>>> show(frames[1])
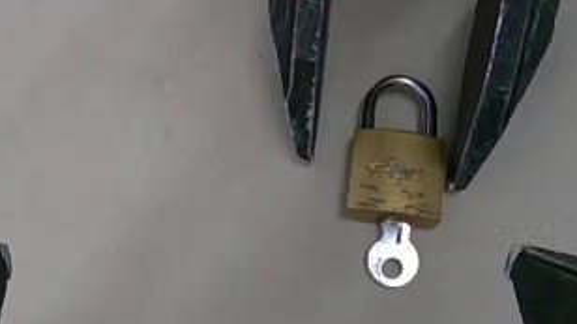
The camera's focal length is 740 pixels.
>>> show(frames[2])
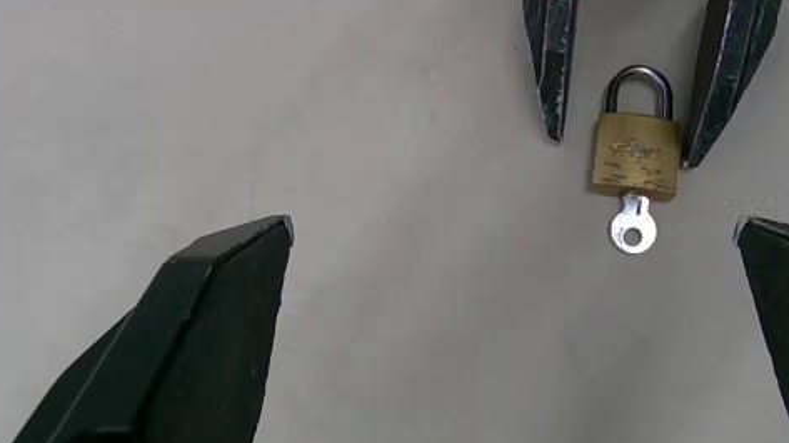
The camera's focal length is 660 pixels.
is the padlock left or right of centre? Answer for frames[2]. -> right
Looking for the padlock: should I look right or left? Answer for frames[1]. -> right
